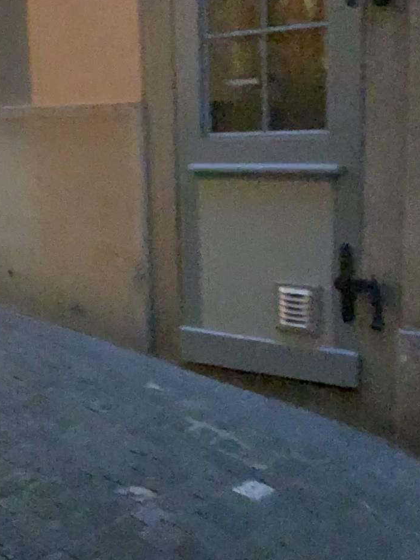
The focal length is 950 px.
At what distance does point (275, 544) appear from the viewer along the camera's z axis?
2764 mm

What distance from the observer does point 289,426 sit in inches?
142

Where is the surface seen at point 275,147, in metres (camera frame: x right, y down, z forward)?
(0.25, -0.51, 3.70)

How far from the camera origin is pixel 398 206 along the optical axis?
11.2 ft

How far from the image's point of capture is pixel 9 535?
8.95 ft

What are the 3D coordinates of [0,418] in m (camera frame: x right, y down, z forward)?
(-0.78, 0.51, 3.51)

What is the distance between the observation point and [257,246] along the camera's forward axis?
381 cm

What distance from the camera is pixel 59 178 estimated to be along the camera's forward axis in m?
4.46

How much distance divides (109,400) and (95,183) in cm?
108

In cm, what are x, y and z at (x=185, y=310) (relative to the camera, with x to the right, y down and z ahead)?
(-10, 13, 411)

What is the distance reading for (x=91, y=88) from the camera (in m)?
4.29

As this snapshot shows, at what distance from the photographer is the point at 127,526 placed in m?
2.81

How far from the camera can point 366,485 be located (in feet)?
10.5

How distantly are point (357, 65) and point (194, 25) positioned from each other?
0.79 metres
